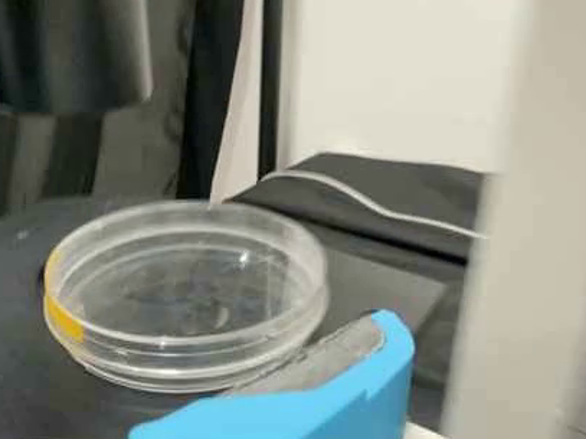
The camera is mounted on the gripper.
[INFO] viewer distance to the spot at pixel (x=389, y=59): 0.835 meters.
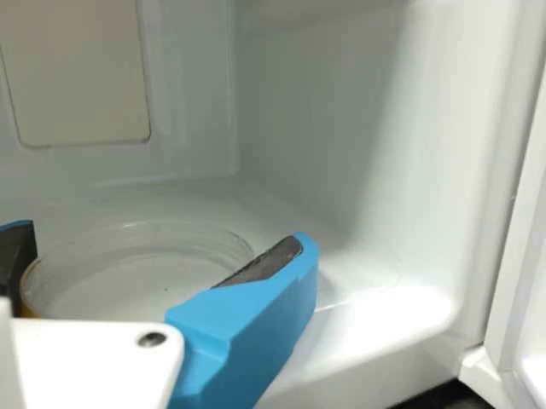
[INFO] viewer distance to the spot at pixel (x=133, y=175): 0.334 meters.
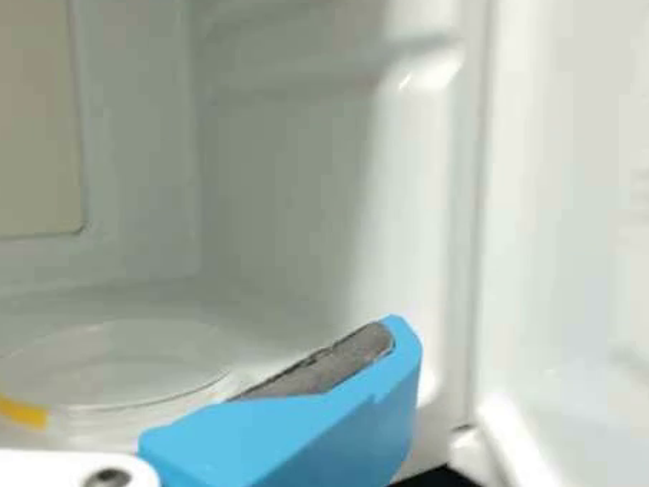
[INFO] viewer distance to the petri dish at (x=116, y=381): 0.237 meters.
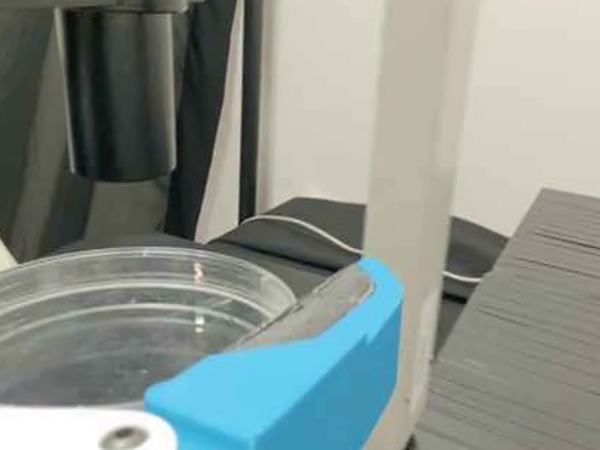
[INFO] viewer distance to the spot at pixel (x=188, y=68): 1.083 meters.
